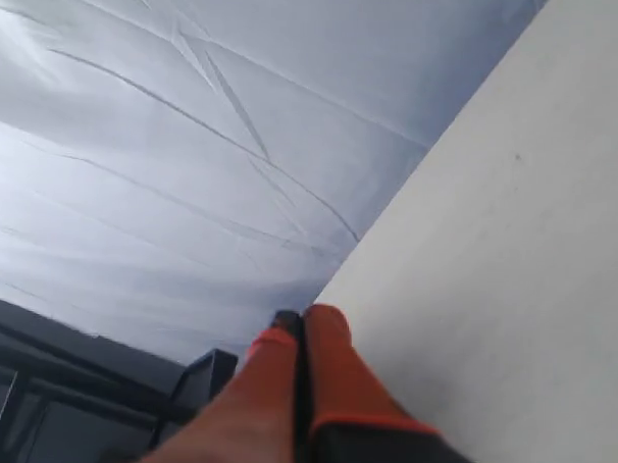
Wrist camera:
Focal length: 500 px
> Where along the depth axis is the spot at pixel (399, 451), counting from the camera? Report lengths in centimetres.
6.5
> In this photo, does the spot at pixel (284, 61) lie less than 100 centimetres from the point the shot was taken from?
yes
> Does the spot at pixel (594, 423) appear deeper in the image than the spot at pixel (327, 326)?
yes
